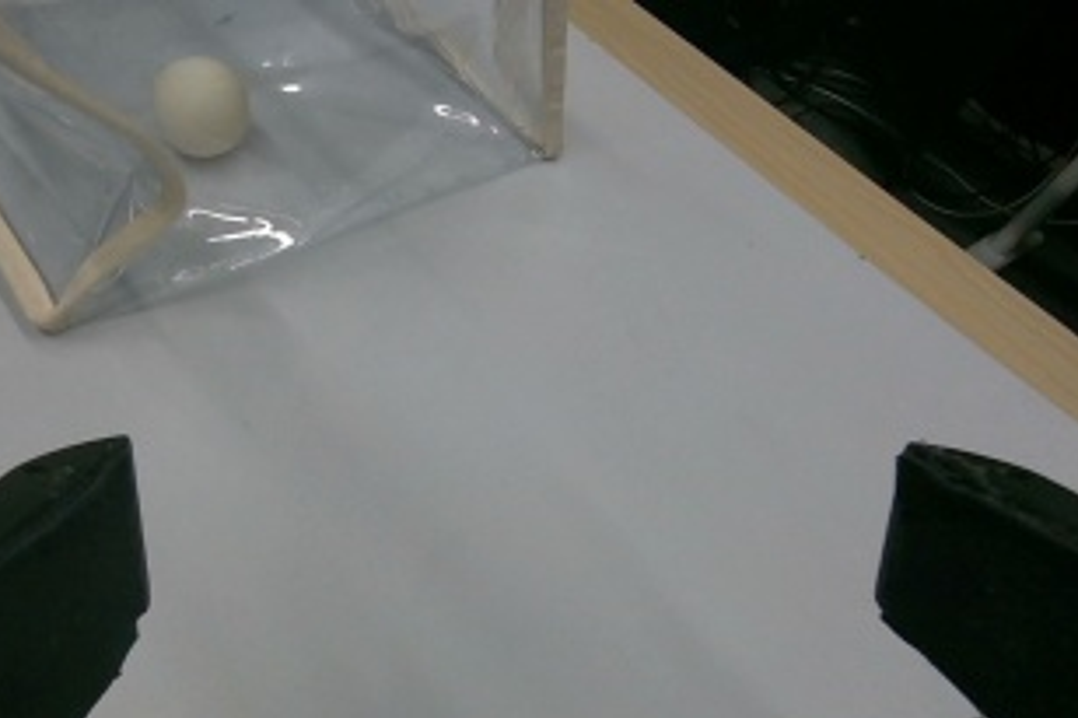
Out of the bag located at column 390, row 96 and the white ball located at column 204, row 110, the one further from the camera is the bag.
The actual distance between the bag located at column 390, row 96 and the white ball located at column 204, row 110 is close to ten centimetres.
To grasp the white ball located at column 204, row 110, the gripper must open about four centimetres.
